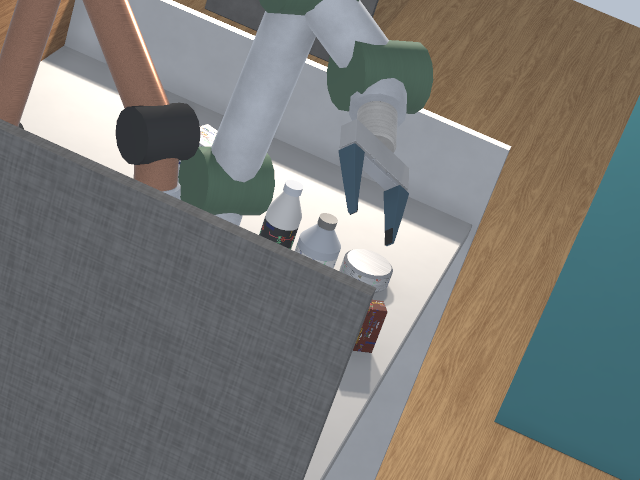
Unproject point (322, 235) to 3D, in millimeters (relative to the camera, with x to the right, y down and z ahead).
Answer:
(4, -7, 2600)

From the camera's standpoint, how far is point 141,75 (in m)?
2.16

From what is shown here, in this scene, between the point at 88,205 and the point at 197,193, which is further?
the point at 197,193

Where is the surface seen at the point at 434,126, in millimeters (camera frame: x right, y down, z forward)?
(207, -205, 2989)

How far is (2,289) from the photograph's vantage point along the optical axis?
1936 millimetres

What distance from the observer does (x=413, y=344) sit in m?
3.19

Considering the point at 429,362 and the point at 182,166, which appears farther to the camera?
the point at 429,362

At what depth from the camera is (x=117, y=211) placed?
1840 mm

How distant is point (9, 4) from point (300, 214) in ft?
2.12

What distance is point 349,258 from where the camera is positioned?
8.996 feet

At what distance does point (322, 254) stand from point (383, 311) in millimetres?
139

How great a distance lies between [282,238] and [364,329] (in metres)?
0.20

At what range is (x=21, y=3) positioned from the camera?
7.765 ft

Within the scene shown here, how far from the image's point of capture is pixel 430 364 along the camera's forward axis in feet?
13.76

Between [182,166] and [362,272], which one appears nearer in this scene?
[182,166]

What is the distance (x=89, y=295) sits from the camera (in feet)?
6.23

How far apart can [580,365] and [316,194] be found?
3.934 feet

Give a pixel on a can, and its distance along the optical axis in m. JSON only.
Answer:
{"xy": [367, 268], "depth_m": 2.732}
